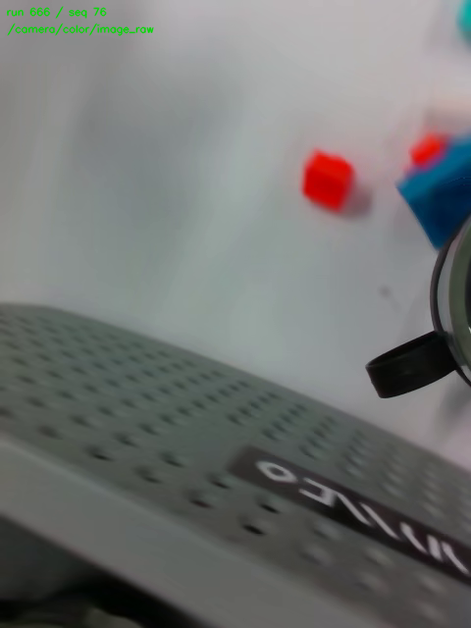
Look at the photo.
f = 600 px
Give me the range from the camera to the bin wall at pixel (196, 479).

12 cm.

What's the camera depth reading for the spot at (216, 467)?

13 cm.

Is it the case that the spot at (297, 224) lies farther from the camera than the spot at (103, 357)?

Yes.

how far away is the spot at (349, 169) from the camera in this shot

22 cm.

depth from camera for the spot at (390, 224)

23 cm.

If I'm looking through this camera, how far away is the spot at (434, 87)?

23 cm.

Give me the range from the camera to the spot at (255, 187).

24 cm.

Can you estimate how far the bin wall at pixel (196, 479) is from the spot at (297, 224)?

15 cm.

